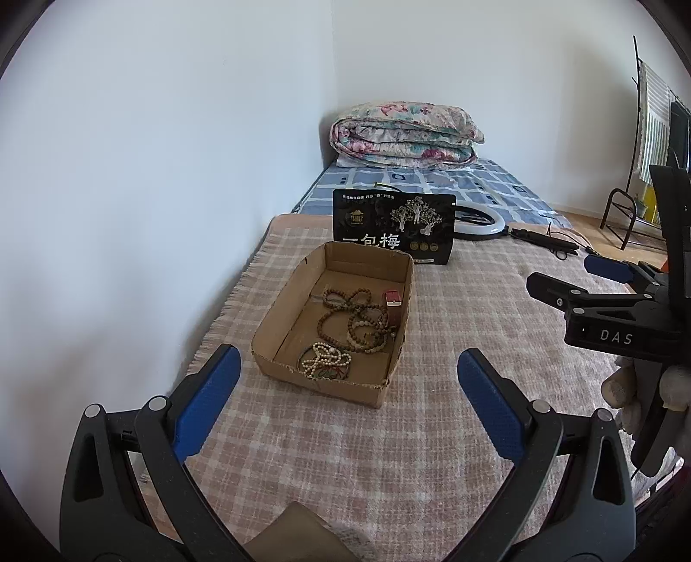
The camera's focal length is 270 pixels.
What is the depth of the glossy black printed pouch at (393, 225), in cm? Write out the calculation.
Real size ≈ 23.3 cm
Edges: (332, 220), (454, 230)
Size in the image = √((454 − 332)² + (230 − 220)²) = 122 px
Depth = focal length × real size ÷ size in the image = 270 × 23.3 ÷ 122 = 51.6 cm
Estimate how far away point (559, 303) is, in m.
0.127
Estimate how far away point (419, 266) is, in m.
0.514
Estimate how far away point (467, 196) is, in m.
0.887
